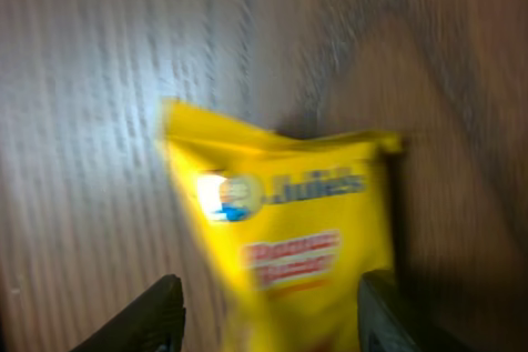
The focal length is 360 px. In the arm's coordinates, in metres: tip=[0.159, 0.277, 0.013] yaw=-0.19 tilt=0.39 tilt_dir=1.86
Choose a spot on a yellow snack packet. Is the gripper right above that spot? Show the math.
Yellow snack packet: pixel (284, 194)
Spot straight below the gripper: (264, 301)
Offset right in the picture ≈ 0.006 m
Offset up in the picture ≈ 0.030 m
Picture right, in the arm's axes = (cos(yaw), sin(yaw)) = (cos(-0.19), sin(-0.19)) = (0.982, -0.189)
Picture up, in the arm's axes = (-sin(yaw), cos(yaw)) = (0.189, 0.982)
Move = offset right · picture right + offset up · picture up = 0.006 · (0.982, -0.189) + 0.030 · (0.189, 0.982) = (0.012, 0.028) m
Goal = tip + move = (0.159, 0.277) + (0.012, 0.028) = (0.171, 0.305) m
Length of the move = √(0.012² + 0.028²) = 0.030 m
Lined up (within 0.02 m)? 0.030 ≥ 0.02, so no
